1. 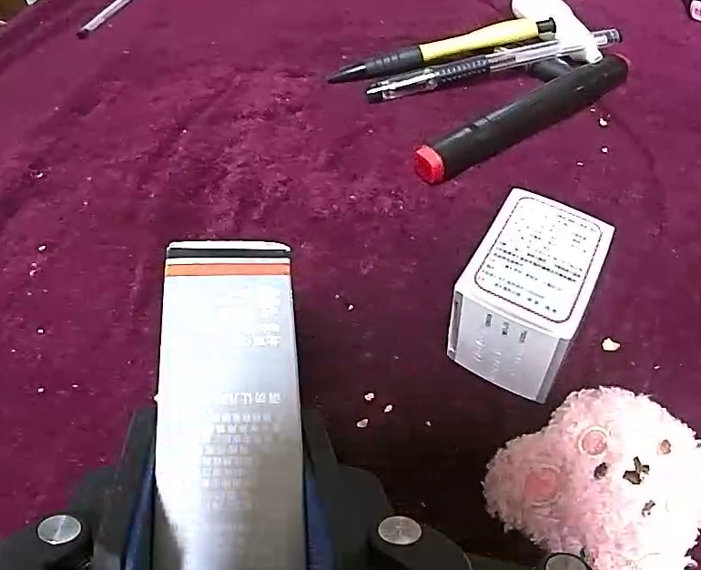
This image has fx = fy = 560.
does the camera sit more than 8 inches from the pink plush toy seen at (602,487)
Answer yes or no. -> No
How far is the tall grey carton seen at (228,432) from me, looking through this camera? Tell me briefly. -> 3.9 inches from the camera.
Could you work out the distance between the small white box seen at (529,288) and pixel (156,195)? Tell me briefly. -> Best guess: 6.7 inches.
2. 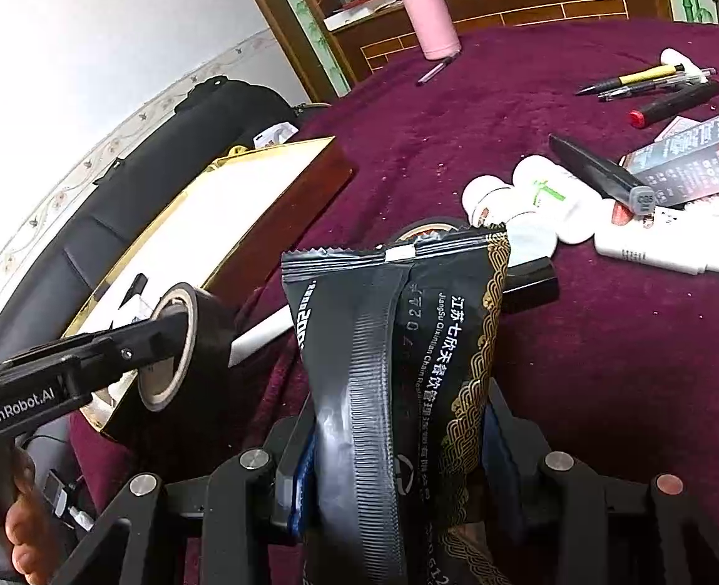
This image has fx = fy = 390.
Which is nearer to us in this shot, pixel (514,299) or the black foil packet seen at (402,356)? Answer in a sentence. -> That would be the black foil packet seen at (402,356).
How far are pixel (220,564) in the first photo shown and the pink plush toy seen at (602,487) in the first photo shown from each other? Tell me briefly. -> Approximately 3.3 inches.
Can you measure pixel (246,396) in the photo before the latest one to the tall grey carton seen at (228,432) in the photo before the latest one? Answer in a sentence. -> They're about 0.3 inches apart.
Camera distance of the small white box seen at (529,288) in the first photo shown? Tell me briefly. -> Looks like 5.6 inches.
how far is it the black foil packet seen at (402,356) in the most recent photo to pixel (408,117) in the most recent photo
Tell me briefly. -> About 15.3 inches apart.
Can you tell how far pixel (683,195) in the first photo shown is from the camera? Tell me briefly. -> Maybe 8.1 inches.
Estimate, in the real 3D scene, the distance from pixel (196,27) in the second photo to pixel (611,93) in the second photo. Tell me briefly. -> Just about 67.2 inches.
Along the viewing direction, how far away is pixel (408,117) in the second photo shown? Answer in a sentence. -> It's about 16.2 inches away.
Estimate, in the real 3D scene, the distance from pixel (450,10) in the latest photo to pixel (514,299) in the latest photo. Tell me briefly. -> About 48.5 inches apart.
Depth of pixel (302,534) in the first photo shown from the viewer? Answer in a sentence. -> Pixel (302,534) in the first photo shown sits about 3.5 inches away.
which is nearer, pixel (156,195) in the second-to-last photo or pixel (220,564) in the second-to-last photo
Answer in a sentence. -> The nearer one is pixel (220,564) in the second-to-last photo.
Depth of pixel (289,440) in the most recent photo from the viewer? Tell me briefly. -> Somewhere near 3.5 inches.
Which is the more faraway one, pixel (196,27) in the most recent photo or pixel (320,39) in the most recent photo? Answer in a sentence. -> It's pixel (320,39) in the most recent photo.
